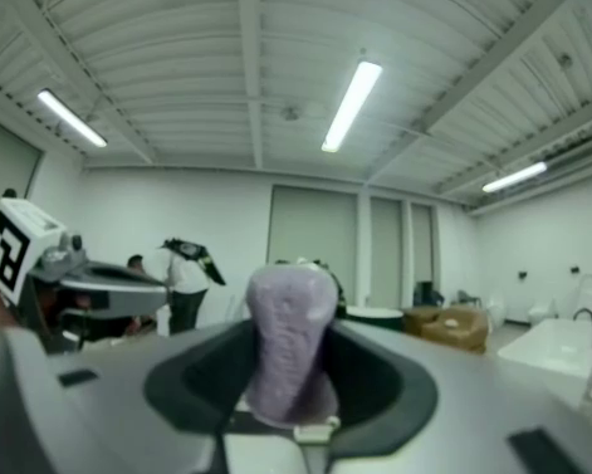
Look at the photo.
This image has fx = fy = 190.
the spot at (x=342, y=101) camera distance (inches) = 53
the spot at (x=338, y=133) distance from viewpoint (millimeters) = 1785
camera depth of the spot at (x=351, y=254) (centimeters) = 329
